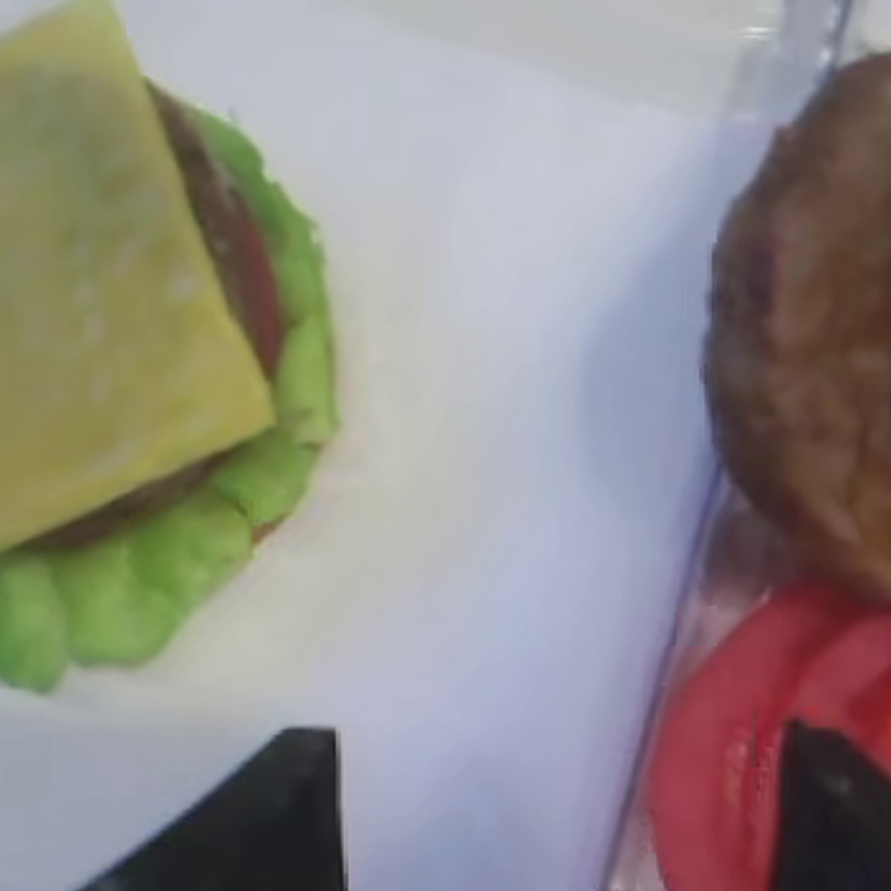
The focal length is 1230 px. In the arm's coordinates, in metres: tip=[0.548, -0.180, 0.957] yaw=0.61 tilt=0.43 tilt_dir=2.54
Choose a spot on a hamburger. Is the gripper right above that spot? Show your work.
Hamburger: at (69, 405)
Going straight down, the gripper lands at: (647, 713)
Gap right in the picture ≈ -0.097 m
Gap up in the picture ≈ 0.055 m
Picture right, in the arm's axes = (cos(yaw), sin(yaw)) = (cos(0.61), sin(0.61)) = (0.820, 0.573)
Picture up, in the arm's axes = (-sin(yaw), cos(yaw)) = (-0.573, 0.820)
Move = gap right * picture right + gap up * picture up = -0.097 * (0.820, 0.573) + 0.055 * (-0.573, 0.820) = (-0.111, -0.010) m
New position = tip + move = (0.548, -0.180) + (-0.111, -0.010) = (0.437, -0.190) m
Distance to move = sqrt((-0.111)^2 + (-0.010)^2) = 0.111 m
Lined up (within 0.02 m)? 0.111 >= 0.02, so no
